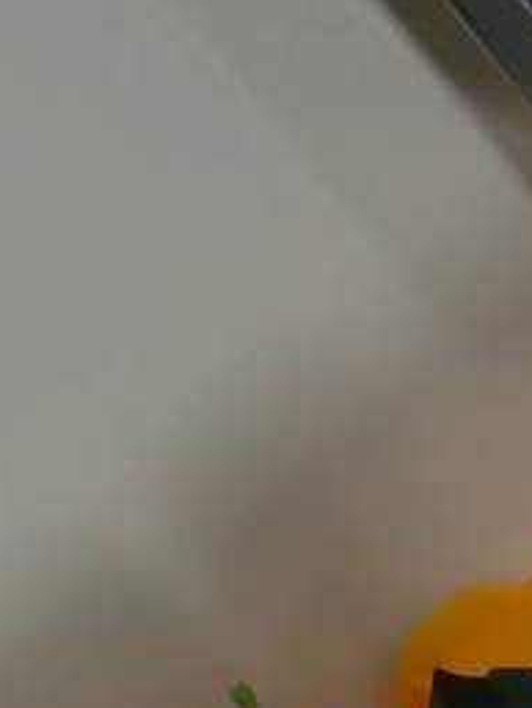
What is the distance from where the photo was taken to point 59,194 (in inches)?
9.72

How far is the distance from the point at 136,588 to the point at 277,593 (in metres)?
0.035

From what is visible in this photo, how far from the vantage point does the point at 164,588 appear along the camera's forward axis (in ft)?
0.901

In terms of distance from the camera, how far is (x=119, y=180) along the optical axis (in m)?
0.247

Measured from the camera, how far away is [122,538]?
0.876 feet

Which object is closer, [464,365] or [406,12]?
[406,12]

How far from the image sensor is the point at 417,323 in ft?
0.877

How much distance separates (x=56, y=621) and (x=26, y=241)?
0.092m

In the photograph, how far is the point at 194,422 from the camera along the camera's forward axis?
26.2 centimetres

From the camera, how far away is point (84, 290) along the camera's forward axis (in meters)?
0.253

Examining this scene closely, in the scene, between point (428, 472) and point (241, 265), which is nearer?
point (241, 265)

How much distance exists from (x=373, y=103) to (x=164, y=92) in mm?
49

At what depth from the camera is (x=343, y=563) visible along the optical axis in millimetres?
281

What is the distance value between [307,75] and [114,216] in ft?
0.182

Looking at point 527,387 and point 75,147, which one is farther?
point 527,387

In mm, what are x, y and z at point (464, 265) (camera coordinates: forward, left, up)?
(265, -47, 22)

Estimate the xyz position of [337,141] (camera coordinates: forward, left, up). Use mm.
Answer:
(253, -17, 50)

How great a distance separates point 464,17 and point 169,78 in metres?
0.069

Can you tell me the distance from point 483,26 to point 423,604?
0.470ft

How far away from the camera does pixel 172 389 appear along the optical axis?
0.259 m

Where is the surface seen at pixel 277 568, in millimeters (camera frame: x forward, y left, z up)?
(279, -2, -51)
